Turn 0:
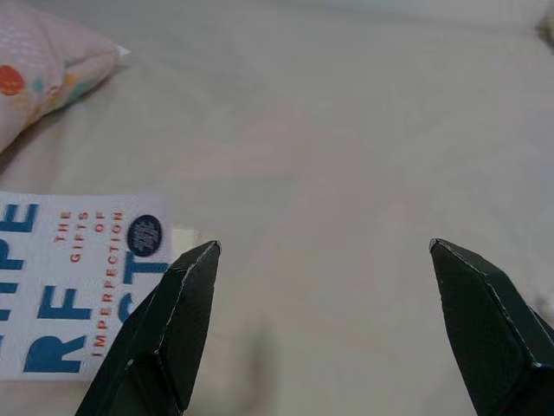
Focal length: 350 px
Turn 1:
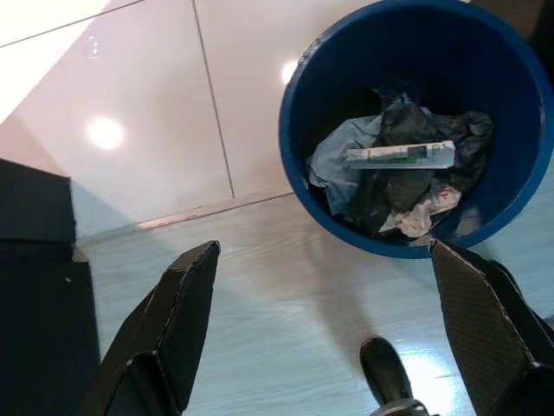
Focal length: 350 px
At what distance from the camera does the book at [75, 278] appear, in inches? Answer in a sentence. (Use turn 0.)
The book at [75, 278] sits about 10.7 inches away.
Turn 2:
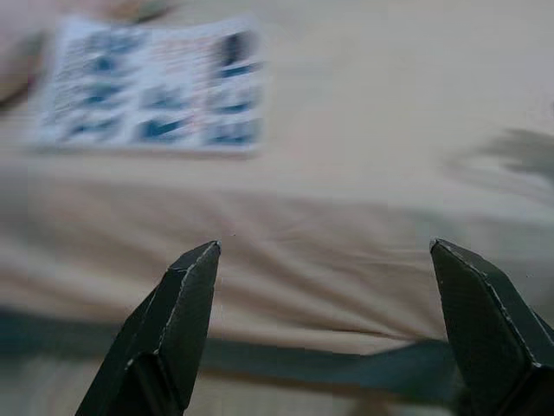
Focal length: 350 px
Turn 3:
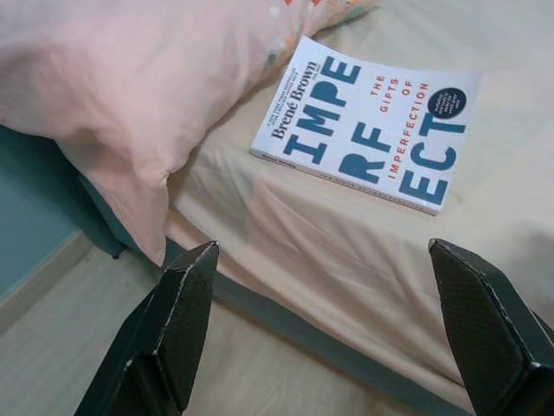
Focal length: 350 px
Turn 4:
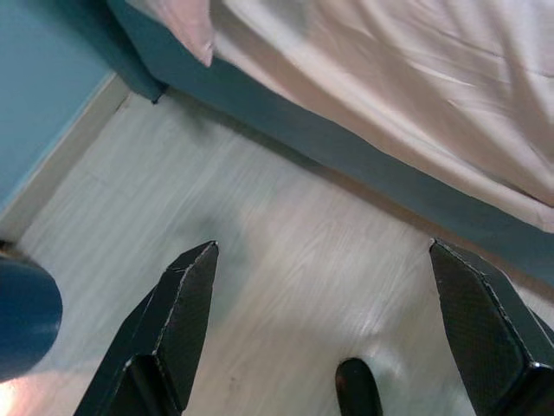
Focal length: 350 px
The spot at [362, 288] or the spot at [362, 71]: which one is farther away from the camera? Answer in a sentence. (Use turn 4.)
That's the spot at [362, 288].
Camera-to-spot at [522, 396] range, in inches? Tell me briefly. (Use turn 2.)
Maybe 2.7 inches.
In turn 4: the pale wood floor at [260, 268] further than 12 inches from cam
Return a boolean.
True
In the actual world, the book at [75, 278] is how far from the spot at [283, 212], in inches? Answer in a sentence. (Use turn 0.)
My estimate is 8.1 inches.
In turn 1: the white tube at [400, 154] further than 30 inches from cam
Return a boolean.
False
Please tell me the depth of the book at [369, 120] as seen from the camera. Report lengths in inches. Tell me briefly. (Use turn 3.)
About 14.0 inches.
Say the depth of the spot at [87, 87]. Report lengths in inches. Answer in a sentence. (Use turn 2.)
The camera is 12.2 inches from the spot at [87, 87].
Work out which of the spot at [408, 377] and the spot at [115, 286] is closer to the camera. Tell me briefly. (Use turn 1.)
The spot at [408, 377], I think.
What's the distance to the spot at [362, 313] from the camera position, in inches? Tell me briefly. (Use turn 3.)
Looks like 14.4 inches.
